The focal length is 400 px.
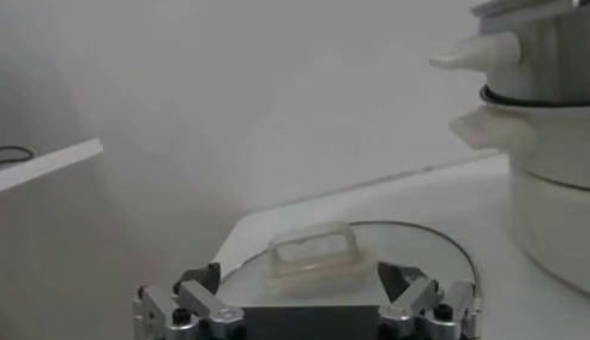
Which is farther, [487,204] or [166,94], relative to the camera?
[166,94]

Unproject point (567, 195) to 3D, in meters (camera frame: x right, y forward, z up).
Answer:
(0.188, 0.277, -0.017)

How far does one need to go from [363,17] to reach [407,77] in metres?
0.111

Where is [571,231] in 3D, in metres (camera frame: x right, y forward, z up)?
(0.194, 0.281, -0.043)

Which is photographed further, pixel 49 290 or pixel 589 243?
pixel 49 290

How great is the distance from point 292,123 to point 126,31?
321mm

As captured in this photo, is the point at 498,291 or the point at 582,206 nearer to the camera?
the point at 582,206

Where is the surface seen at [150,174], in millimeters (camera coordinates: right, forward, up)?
(-271, 727, -9)

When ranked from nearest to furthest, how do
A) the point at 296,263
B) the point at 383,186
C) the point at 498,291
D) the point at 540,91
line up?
the point at 540,91
the point at 498,291
the point at 296,263
the point at 383,186

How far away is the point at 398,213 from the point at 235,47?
36.2 centimetres

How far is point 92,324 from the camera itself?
86.4cm

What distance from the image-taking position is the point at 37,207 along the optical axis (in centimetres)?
79.2

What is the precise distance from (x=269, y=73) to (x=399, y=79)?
0.674 feet

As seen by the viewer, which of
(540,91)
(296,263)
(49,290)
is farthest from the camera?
(49,290)

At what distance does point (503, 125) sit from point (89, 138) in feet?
2.279

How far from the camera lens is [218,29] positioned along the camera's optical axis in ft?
2.073

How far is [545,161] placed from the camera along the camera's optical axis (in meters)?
0.284

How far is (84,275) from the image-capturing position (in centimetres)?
82.6

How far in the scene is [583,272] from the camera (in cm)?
28.2

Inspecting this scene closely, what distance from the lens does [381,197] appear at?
596mm

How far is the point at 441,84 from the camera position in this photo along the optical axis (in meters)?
0.606

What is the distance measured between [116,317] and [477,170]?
0.783 meters

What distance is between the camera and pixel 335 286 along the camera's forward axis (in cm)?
38.6
